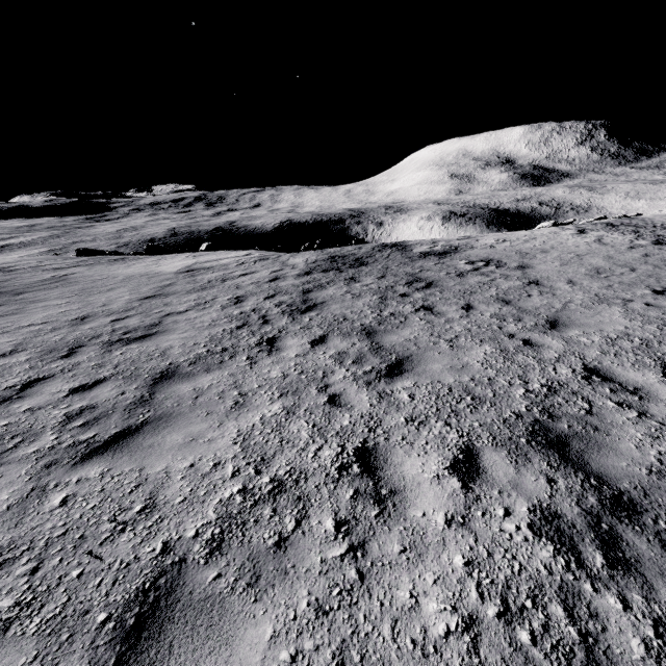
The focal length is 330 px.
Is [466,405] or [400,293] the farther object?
[400,293]

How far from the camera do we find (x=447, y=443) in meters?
3.80

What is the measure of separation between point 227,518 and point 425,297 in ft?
26.1

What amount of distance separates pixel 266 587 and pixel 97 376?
5.12 metres

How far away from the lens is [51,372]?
605cm

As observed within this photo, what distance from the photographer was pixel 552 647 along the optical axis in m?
2.00

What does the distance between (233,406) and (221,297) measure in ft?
22.3

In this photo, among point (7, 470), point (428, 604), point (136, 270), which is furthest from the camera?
point (136, 270)

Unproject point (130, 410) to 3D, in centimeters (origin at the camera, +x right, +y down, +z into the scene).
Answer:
(-293, 112, 481)

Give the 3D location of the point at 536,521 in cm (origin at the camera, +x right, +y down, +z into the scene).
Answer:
(171, 159, 280)

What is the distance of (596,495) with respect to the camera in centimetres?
306

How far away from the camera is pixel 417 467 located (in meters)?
3.47

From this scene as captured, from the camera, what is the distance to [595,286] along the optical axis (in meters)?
9.52

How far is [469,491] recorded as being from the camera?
3137 millimetres

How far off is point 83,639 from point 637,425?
5679 millimetres

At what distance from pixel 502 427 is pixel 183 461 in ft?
12.4

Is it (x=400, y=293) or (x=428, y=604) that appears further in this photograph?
(x=400, y=293)

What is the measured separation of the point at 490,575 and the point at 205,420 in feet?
11.9

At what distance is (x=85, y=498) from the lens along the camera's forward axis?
327cm

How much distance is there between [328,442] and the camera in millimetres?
3959

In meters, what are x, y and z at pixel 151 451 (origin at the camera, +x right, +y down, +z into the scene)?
(-2.15, 1.40, 3.95)

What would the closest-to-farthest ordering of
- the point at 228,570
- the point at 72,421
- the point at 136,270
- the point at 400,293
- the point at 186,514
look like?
the point at 228,570
the point at 186,514
the point at 72,421
the point at 400,293
the point at 136,270

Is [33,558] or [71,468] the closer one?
[33,558]
